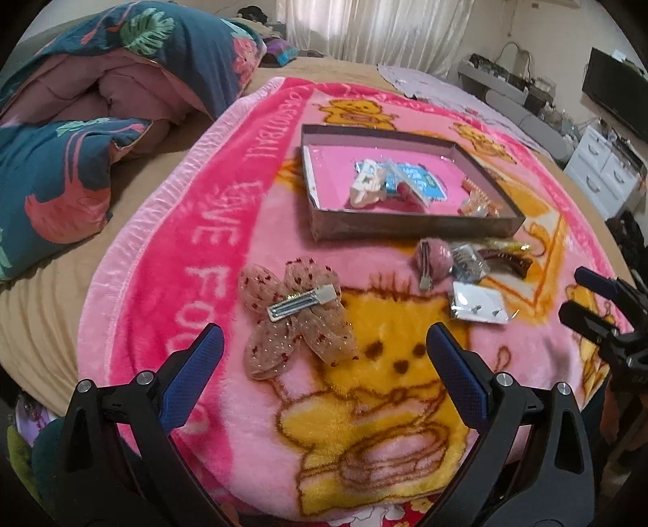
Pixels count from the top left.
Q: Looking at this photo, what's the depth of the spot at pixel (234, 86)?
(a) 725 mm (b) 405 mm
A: (b) 405 mm
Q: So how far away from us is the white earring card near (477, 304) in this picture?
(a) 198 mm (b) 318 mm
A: (a) 198 mm
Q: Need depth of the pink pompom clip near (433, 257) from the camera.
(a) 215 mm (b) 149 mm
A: (a) 215 mm
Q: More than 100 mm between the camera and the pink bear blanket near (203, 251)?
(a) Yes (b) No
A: (a) Yes
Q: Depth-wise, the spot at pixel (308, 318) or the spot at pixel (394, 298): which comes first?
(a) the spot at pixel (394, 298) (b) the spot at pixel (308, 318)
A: (b) the spot at pixel (308, 318)
